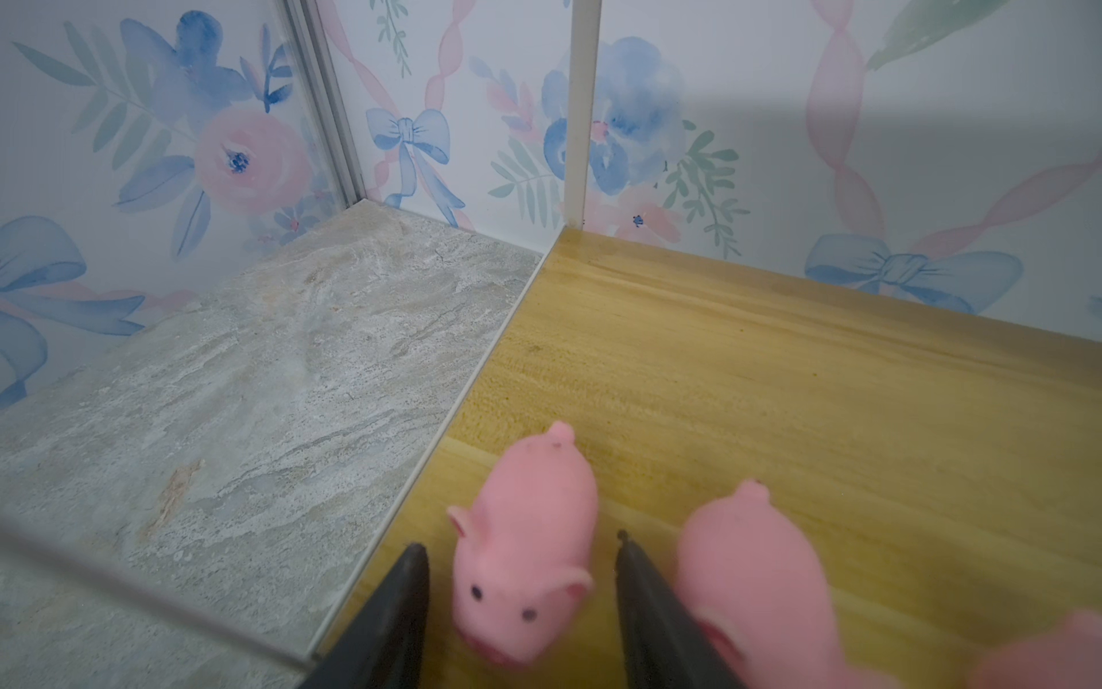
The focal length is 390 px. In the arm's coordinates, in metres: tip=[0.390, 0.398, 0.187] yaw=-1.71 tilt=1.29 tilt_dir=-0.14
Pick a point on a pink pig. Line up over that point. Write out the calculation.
Pink pig: at (499, 613)
Going straight down, the gripper lands: below the picture
Error right in the picture ≈ -0.003 m
Error up in the picture ≈ -0.014 m, after correcting for the viewing angle (in raw pixels, the point is above the landing spot)
Picture right, in the arm's axes = (cos(yaw), sin(yaw)) = (cos(-1.71), sin(-1.71)) = (-0.139, -0.990)
Picture up, in the arm's axes = (-sin(yaw), cos(yaw)) = (0.990, -0.139)
Move = error right × picture right + error up × picture up = -0.003 × (-0.139, -0.990) + (-0.014) × (0.990, -0.139) = (-0.013, 0.005) m
Goal = tip + move = (0.390, 0.398) + (-0.013, 0.005) = (0.377, 0.403) m
Length of the move = √((-0.013)² + 0.005²) = 0.014 m
Lined up before moving (within 0.02 m)? 0.014 < 0.02, so yes
